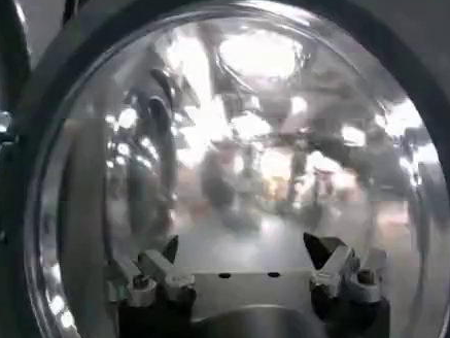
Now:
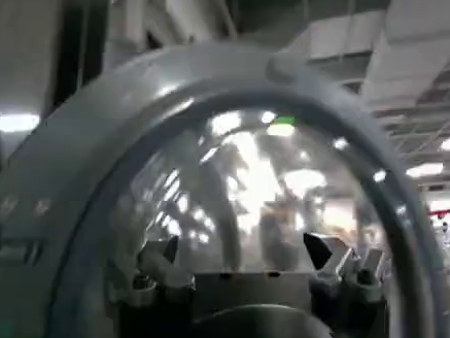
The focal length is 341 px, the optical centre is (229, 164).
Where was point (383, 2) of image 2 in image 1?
out of view
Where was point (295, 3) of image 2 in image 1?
out of view
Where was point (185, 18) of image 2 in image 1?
out of view
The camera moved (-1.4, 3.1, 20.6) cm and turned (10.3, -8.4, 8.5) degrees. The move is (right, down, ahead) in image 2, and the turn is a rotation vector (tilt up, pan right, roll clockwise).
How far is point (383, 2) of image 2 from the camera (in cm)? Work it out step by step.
Match in image 1: out of view, so can't triangulate
Depth by eye ≈ 495.4 cm
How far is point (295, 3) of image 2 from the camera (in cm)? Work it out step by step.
Match in image 1: out of view, so can't triangulate
Depth by eye ≈ 526.2 cm
